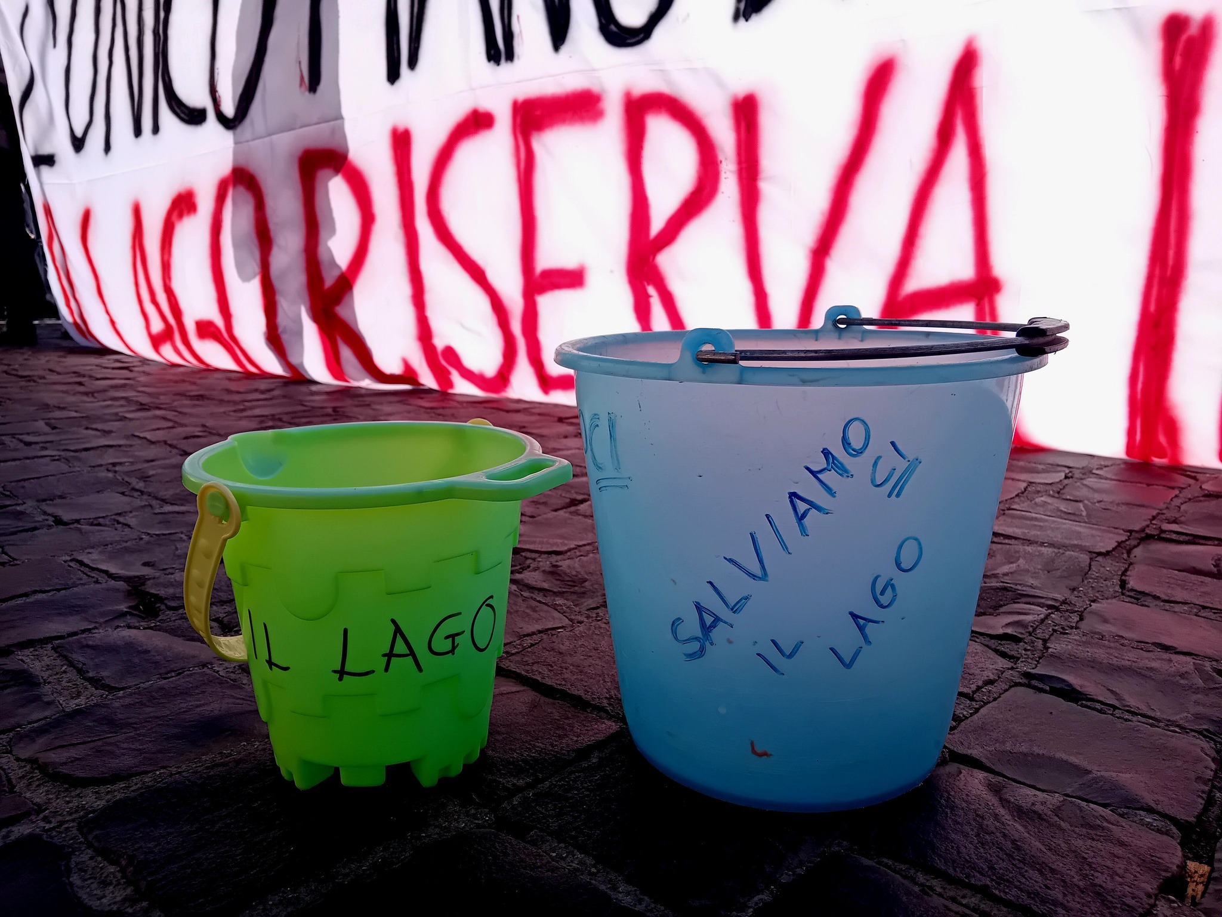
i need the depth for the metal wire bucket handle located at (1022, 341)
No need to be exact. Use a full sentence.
In camera coordinates, the metal wire bucket handle located at (1022, 341) has a depth of 67 cm.
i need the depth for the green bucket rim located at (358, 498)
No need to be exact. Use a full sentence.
In camera coordinates, the green bucket rim located at (358, 498) has a depth of 68 cm.
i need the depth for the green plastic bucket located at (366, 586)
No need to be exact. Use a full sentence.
In camera coordinates, the green plastic bucket located at (366, 586) has a depth of 72 cm.
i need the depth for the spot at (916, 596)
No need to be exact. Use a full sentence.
In camera coordinates, the spot at (916, 596) has a depth of 69 cm.
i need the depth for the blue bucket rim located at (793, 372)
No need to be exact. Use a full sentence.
In camera coordinates, the blue bucket rim located at (793, 372) has a depth of 64 cm.
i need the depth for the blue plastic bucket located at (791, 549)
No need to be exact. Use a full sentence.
In camera coordinates, the blue plastic bucket located at (791, 549) has a depth of 68 cm.
